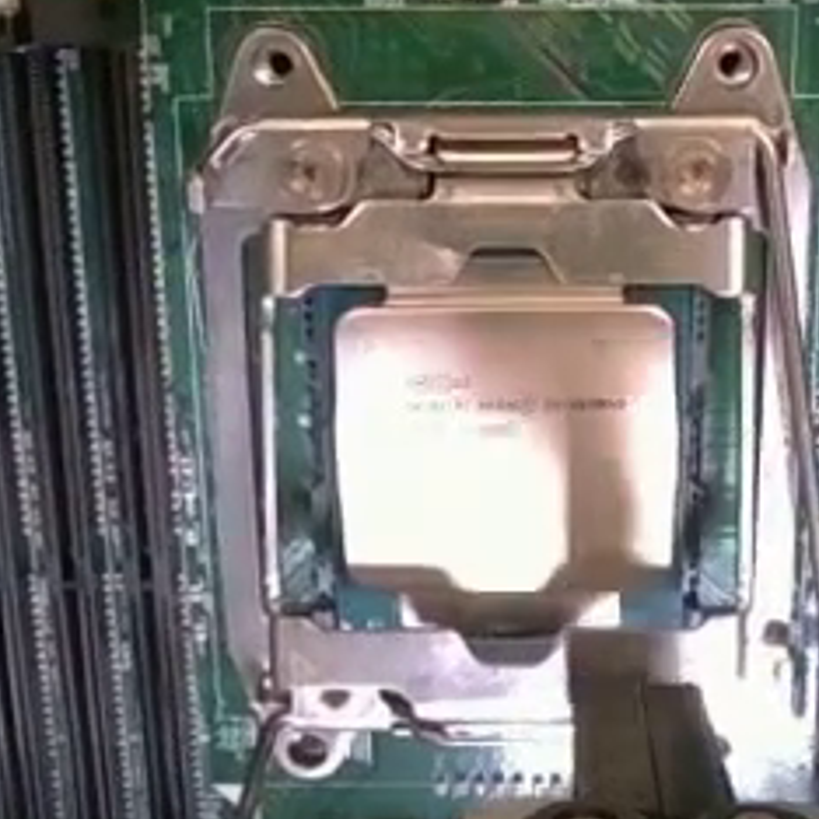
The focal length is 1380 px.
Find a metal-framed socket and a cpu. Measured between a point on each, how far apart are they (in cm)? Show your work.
Metal-framed socket: at (257, 187), depth ≈ 16.7 cm
Cpu: at (498, 442), depth ≈ 17.3 cm
Offset across the image ≈ 4.3 cm
Depth offset = 17.3 - 16.7 = 0.6 cm
Distance = sqrt(offset across the image^2 + depth offset^2) = sqrt(4.3^2 + 0.6^2) = 4.3 cm
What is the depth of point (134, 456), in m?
0.180
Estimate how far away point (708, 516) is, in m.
0.180
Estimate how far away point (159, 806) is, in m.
0.194
